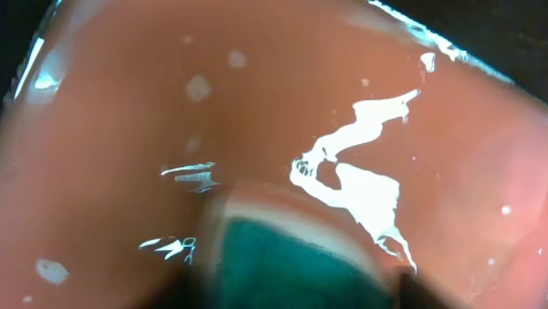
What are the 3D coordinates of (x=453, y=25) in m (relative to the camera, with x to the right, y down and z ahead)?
(0.048, -0.034, 0.096)

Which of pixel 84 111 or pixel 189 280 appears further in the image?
pixel 84 111

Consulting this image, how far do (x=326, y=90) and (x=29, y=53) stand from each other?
7.8cm

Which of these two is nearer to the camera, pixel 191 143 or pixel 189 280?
pixel 189 280

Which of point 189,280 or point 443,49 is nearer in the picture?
point 189,280

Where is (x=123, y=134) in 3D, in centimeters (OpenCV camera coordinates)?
(-4.1, -0.5, 10.5)

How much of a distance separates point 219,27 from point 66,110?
0.152 ft

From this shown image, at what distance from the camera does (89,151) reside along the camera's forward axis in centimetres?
10.5

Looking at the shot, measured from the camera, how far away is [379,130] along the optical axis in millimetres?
107

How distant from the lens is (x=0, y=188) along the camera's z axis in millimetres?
104

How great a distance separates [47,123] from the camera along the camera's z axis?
103 millimetres

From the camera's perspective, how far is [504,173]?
11.0 centimetres

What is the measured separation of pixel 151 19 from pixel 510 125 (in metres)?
0.11

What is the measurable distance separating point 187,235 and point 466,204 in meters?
0.08

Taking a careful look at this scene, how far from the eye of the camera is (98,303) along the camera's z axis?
0.359 feet

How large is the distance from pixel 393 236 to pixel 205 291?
5.7cm

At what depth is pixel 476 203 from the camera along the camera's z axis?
11.1 centimetres

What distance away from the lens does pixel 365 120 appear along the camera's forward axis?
0.11 metres

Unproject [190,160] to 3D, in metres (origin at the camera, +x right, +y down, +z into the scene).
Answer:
(-0.023, 0.002, 0.106)

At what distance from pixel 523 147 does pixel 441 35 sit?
4.4 centimetres

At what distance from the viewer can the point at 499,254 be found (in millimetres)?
113
